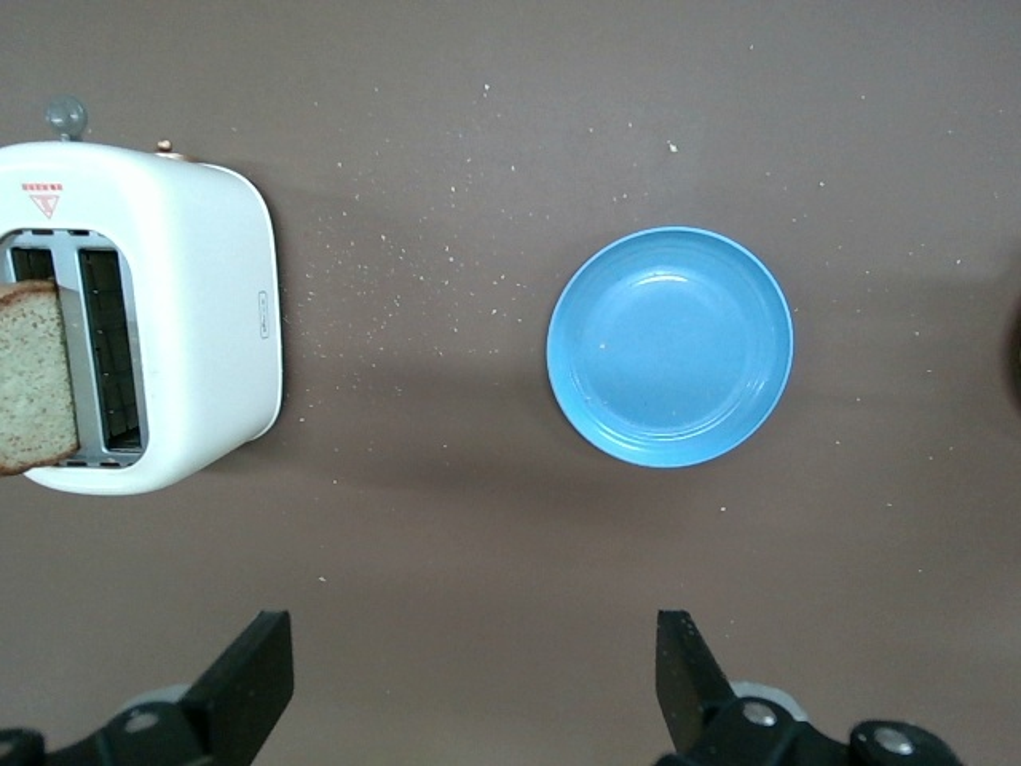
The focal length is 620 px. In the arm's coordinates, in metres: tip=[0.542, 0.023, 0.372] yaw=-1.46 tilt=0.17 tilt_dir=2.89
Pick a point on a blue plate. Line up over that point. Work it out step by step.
Blue plate: at (672, 339)
Where the gripper would land: (530, 353)
Offset right in the image ≈ 0.119 m
Offset up in the image ≈ 0.012 m
Image right, in the arm's axes = (cos(yaw), sin(yaw)) = (cos(-1.46), sin(-1.46)) = (0.111, -0.994)
Image up, in the arm's axes = (-sin(yaw), cos(yaw)) = (0.994, 0.111)
Move = offset right * image right + offset up * image up = 0.119 * (0.111, -0.994) + 0.012 * (0.994, 0.111) = (0.025, -0.117) m
Goal = tip + move = (0.542, 0.023) + (0.025, -0.117) = (0.567, -0.094) m
Distance to move = sqrt(0.025^2 + (-0.117)^2) = 0.120 m
Lined up before the move (within 0.02 m)? 0.120 >= 0.02, so no
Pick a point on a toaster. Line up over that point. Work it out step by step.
Toaster: at (153, 243)
Where the gripper would land: (530, 353)
Offset right in the image ≈ -0.217 m
Offset up in the image ≈ 0.100 m
Image right, in the arm's axes = (cos(yaw), sin(yaw)) = (cos(-1.46), sin(-1.46)) = (0.111, -0.994)
Image up, in the arm's axes = (-sin(yaw), cos(yaw)) = (0.994, 0.111)
Move = offset right * image right + offset up * image up = -0.217 * (0.111, -0.994) + 0.100 * (0.994, 0.111) = (0.075, 0.227) m
Goal = tip + move = (0.542, 0.023) + (0.075, 0.227) = (0.617, 0.250) m
Distance to move = sqrt(0.075^2 + 0.227^2) = 0.239 m
Lined up before the move (within 0.02 m)? 0.239 >= 0.02, so no
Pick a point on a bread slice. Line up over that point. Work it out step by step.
Bread slice: at (37, 406)
Where the gripper would land: (530, 353)
Offset right in the image ≈ -0.286 m
Offset up in the image ≈ 0.008 m, ignoring height (the point only appears below the landing spot because of the viewpoint)
Image right, in the arm's axes = (cos(yaw), sin(yaw)) = (cos(-1.46), sin(-1.46)) = (0.111, -0.994)
Image up, in the arm's axes = (-sin(yaw), cos(yaw)) = (0.994, 0.111)
Move = offset right * image right + offset up * image up = -0.286 * (0.111, -0.994) + 0.008 * (0.994, 0.111) = (-0.024, 0.285) m
Goal = tip + move = (0.542, 0.023) + (-0.024, 0.285) = (0.518, 0.308) m
Distance to move = sqrt((-0.024)^2 + 0.285^2) = 0.286 m
Lined up before the move (within 0.02 m)? 0.286 >= 0.02, so no
